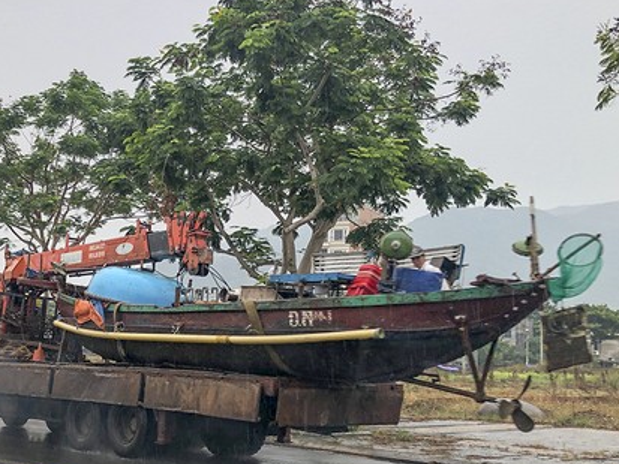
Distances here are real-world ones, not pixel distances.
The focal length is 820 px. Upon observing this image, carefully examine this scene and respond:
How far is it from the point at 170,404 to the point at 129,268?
3.17 meters

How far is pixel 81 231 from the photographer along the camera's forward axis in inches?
1005

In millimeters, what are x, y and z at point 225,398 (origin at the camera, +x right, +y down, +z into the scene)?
(-1184, 2370, 11451)

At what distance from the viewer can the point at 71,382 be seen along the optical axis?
13.8 metres

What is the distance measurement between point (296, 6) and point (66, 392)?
8451mm

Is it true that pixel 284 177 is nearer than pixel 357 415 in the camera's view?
No

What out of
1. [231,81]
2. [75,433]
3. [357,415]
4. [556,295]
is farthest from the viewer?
[231,81]

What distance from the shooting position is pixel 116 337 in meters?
13.5

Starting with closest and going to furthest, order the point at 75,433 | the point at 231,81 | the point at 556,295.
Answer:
1. the point at 556,295
2. the point at 75,433
3. the point at 231,81

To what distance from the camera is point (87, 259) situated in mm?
15526

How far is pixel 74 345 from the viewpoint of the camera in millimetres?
15317

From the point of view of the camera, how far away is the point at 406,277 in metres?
10.9

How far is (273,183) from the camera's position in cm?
1719

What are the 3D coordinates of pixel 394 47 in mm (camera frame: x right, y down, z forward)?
(1796, -3984, 18410)

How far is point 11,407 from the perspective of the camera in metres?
15.8

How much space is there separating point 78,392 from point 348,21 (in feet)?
27.9

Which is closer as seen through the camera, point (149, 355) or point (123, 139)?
point (149, 355)

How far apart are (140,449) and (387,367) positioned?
445cm

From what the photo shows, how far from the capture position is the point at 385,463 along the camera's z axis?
13.7 metres

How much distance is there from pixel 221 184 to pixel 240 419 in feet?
24.1

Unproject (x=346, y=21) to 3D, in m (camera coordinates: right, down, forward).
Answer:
(0.67, -3.95, 15.92)

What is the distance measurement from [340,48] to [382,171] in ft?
9.77

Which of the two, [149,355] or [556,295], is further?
[149,355]
